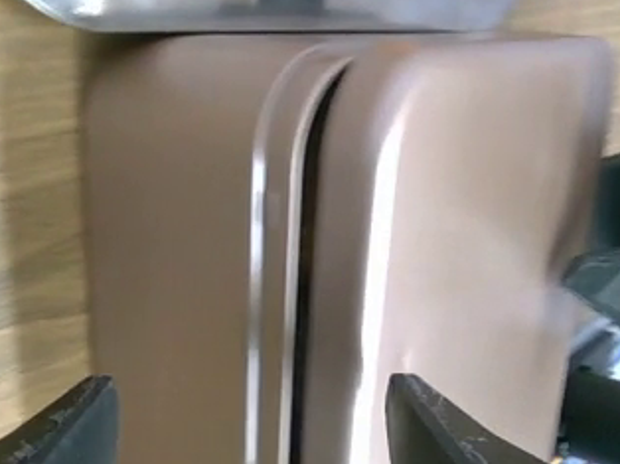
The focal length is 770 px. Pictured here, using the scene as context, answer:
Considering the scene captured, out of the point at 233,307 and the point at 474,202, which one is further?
the point at 474,202

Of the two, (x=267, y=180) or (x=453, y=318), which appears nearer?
(x=267, y=180)

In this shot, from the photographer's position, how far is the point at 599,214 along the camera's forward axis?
1.003 feet

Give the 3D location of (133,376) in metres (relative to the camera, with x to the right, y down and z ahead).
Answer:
(-0.045, 0.037, 0.191)

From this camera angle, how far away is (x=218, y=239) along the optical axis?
166 millimetres

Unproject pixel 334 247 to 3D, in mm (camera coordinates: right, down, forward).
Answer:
(5, 3, 159)

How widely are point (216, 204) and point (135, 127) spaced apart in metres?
0.028

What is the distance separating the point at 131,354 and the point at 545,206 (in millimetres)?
135

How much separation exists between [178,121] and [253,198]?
2.6 cm

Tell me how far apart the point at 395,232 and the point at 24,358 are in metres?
0.092

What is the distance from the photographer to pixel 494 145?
199mm

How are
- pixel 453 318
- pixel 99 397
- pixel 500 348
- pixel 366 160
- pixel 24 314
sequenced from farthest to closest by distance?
pixel 500 348 > pixel 453 318 > pixel 24 314 > pixel 366 160 > pixel 99 397

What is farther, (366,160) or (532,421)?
(532,421)

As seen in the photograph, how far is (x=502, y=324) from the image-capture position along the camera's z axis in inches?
9.11

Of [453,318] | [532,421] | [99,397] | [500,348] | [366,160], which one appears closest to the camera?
[99,397]

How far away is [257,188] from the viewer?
0.520 ft

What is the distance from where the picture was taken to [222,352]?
17.2cm

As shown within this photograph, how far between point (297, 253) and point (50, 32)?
2.88 inches

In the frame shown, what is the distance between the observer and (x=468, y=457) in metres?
0.098

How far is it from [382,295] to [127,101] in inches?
2.87

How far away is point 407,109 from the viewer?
157 mm

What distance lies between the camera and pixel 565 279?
0.858 feet

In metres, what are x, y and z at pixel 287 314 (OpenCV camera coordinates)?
(-0.005, 0.018, 0.162)
